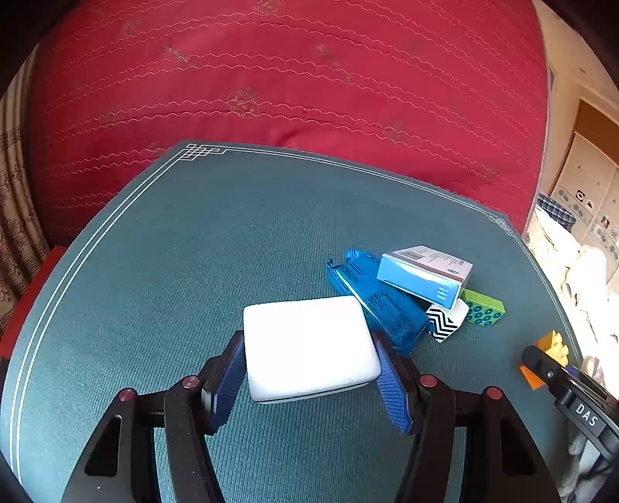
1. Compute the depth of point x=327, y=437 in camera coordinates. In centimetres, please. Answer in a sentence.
The distance between the lens and point x=327, y=437 is 12.2 cm.
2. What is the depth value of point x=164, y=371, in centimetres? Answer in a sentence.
The camera sees point x=164, y=371 at a depth of 12.8 cm.
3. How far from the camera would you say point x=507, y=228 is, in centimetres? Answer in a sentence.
Looking through the camera, point x=507, y=228 is about 41.7 cm away.
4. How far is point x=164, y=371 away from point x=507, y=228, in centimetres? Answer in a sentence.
A straight line from point x=164, y=371 to point x=507, y=228 would be 65.7 cm long.
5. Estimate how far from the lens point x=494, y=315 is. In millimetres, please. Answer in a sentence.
Point x=494, y=315 has a depth from the camera of 190 mm.
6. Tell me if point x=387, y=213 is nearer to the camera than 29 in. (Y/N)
Y
